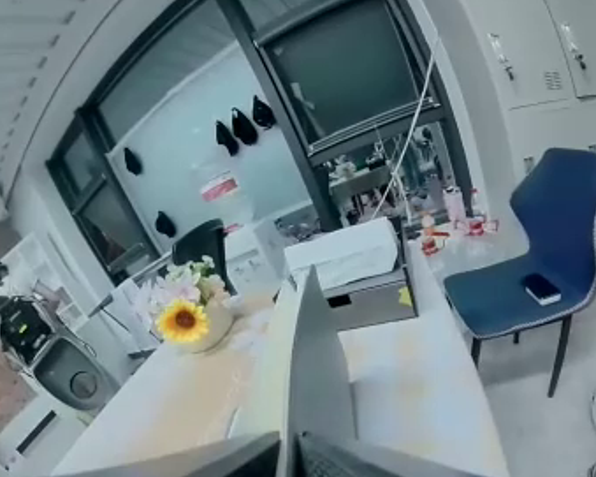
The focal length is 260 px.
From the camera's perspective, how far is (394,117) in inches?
61.08

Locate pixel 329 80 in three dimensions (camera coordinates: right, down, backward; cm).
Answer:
(20.5, -106.4, -173.5)

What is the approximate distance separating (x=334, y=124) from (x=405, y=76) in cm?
56.2

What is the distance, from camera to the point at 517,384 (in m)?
0.758

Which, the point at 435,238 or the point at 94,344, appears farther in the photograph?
the point at 94,344

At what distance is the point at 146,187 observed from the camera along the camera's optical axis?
2304 mm

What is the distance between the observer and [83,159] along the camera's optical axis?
97.86 inches

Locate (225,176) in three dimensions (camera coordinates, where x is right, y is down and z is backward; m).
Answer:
(-0.387, -0.342, -1.455)

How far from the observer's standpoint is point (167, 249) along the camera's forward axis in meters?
2.481

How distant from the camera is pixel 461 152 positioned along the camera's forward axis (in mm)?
1477

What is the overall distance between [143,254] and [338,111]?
2.277m

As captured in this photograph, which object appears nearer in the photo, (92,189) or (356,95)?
(356,95)

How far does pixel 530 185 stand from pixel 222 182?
4.535 ft

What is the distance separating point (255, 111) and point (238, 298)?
1.459 m

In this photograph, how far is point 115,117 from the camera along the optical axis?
2233 mm

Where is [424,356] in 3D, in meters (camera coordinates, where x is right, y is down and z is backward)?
(0.145, 0.128, -0.263)

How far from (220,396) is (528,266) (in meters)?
1.073

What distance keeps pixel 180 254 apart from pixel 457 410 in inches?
32.40

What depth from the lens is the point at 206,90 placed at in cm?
187.5

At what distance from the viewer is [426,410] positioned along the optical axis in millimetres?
197

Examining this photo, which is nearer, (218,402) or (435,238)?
(218,402)

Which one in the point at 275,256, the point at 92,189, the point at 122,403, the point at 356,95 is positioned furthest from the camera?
the point at 92,189

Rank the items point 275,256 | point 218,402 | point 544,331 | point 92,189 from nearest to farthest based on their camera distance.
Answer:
point 218,402, point 544,331, point 275,256, point 92,189
